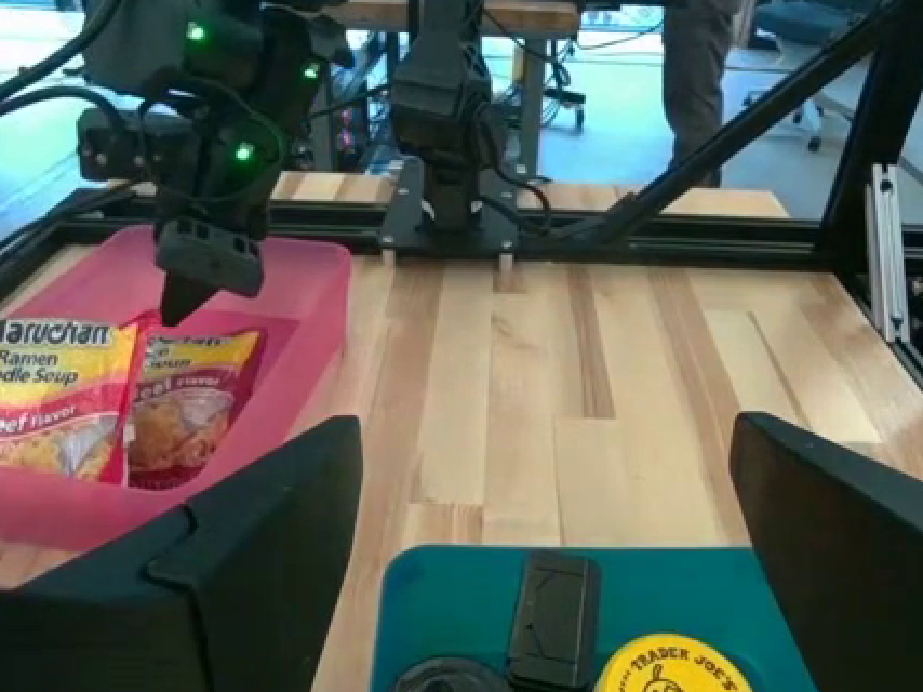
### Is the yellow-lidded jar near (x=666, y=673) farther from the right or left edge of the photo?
Left

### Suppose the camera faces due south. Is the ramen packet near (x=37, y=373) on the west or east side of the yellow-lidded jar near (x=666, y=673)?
East

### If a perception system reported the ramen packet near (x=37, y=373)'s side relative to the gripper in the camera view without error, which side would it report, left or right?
Left

